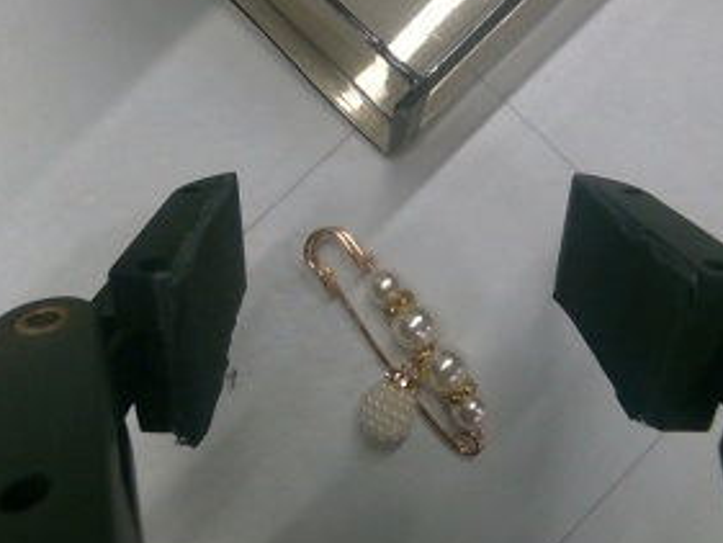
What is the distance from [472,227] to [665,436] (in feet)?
0.195

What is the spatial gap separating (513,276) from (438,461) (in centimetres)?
4.2

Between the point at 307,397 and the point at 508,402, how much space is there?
4.2 centimetres

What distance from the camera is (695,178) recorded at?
0.396 ft

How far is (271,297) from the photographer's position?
0.396ft

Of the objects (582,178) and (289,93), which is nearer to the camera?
(582,178)

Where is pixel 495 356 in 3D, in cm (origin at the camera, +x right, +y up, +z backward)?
(2.8, -1.8, -11.8)

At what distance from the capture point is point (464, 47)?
9.7cm

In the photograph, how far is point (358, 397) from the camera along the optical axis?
117 millimetres

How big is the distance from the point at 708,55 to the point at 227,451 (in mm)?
137

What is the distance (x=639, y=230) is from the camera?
82 millimetres

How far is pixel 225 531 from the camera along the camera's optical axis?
115mm

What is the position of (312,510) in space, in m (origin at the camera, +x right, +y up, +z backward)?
(-0.010, -0.049, -0.115)

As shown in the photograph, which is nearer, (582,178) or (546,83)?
(582,178)

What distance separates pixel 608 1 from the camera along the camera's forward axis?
0.412 feet

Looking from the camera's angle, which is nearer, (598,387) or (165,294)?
(165,294)

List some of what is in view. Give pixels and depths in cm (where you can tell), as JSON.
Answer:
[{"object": "smoky see-through box", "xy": [389, 81]}, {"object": "gold safety-pin brooch", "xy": [412, 333], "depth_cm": 11.4}]

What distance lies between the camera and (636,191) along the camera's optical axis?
93 millimetres
